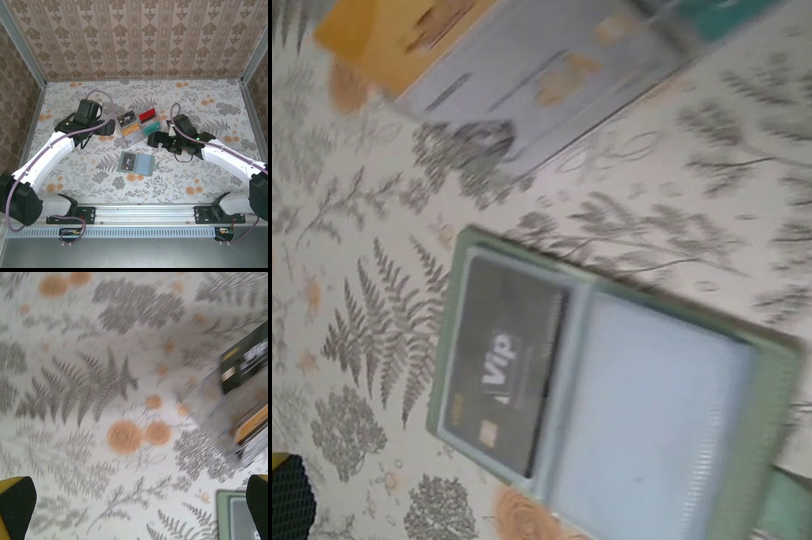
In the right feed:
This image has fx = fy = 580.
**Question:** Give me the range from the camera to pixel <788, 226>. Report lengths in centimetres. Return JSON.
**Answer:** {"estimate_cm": 18.1}

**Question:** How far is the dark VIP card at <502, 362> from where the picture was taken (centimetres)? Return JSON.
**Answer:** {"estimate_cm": 25.1}

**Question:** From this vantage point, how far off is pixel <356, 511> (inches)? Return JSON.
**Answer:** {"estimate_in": 13.5}

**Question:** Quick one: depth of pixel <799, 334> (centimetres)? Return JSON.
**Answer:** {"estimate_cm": 18.1}

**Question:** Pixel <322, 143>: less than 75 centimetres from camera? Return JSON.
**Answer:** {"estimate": true}

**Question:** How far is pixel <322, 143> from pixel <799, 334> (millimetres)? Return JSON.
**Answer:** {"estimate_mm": 282}

